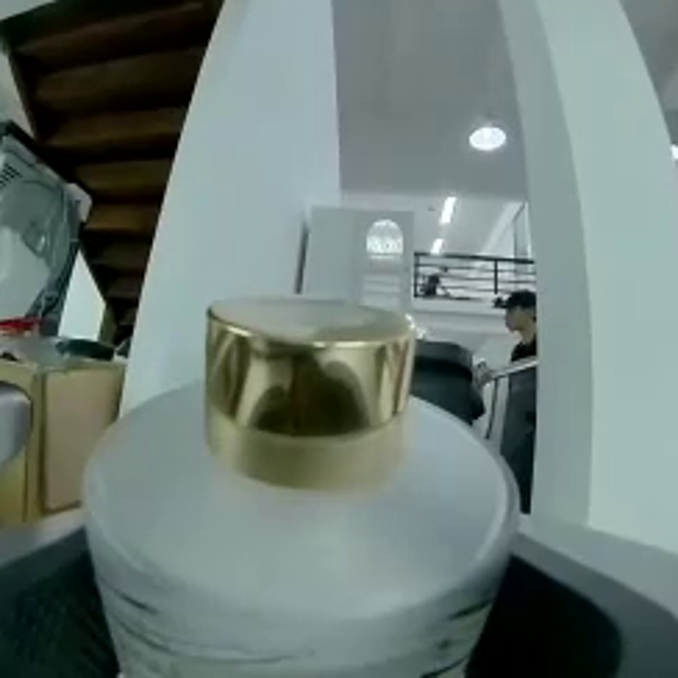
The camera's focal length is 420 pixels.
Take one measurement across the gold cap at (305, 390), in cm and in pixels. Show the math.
True size ≈ 2.9 cm
Edge pixels: (207, 390), (409, 390)
Apparent size = 409 - 207 = 202 px
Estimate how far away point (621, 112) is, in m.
0.610
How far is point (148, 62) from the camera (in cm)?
173.7
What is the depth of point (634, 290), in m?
0.538
